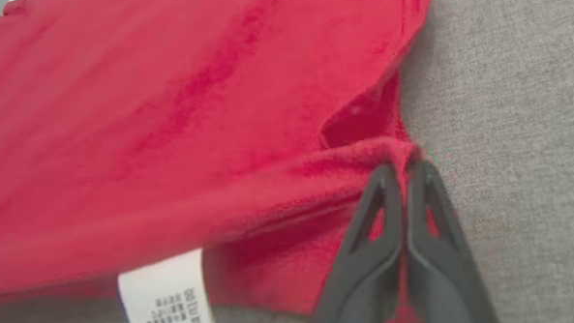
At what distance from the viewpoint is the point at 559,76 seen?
0.135 metres

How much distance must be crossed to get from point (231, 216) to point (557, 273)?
0.090 metres

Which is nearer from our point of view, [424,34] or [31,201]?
[424,34]

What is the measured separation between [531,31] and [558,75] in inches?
0.91

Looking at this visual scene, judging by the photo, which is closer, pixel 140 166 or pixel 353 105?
pixel 353 105

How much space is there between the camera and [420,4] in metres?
0.166

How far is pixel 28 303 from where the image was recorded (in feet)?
0.691

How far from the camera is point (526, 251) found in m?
0.116

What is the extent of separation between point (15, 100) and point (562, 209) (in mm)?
297

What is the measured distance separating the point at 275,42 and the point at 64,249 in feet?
0.347

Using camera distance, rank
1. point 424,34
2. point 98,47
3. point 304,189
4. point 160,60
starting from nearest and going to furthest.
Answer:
point 304,189
point 424,34
point 160,60
point 98,47

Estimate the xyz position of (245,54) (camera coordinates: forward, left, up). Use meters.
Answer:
(0.208, 0.018, 0.046)

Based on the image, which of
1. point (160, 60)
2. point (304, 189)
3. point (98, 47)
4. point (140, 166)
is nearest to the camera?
point (304, 189)

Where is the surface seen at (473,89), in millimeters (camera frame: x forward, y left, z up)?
(149, -61, 24)

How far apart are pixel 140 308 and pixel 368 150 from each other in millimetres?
75

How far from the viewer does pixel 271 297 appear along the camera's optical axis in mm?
147

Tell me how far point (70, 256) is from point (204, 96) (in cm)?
7.6

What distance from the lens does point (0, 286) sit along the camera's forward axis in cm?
18.8

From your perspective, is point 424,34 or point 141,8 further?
point 141,8

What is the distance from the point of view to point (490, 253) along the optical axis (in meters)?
0.121

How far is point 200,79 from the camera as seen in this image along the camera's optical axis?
0.213m

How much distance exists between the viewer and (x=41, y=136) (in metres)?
0.257

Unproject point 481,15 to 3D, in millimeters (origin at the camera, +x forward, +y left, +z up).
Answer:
(165, -71, 55)
